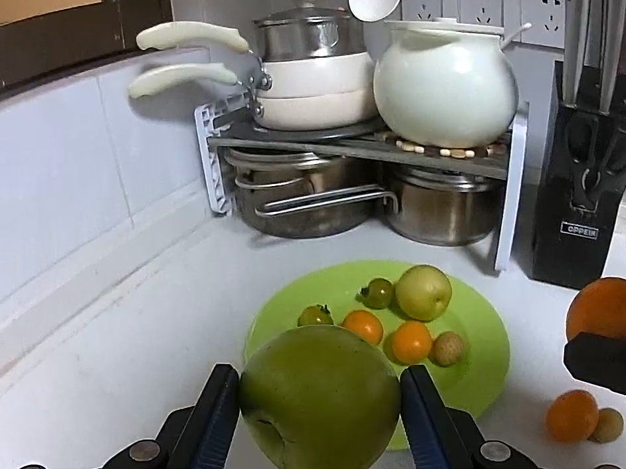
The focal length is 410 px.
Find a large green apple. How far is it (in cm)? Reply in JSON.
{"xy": [317, 392], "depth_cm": 10.2}
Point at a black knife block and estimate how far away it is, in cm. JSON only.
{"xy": [591, 155], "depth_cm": 30.6}
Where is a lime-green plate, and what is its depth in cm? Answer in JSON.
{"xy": [473, 383], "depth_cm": 29.1}
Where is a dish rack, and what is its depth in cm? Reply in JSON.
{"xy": [222, 119], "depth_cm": 52.0}
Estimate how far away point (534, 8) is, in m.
0.40
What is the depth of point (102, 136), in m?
0.41
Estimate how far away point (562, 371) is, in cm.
30.3
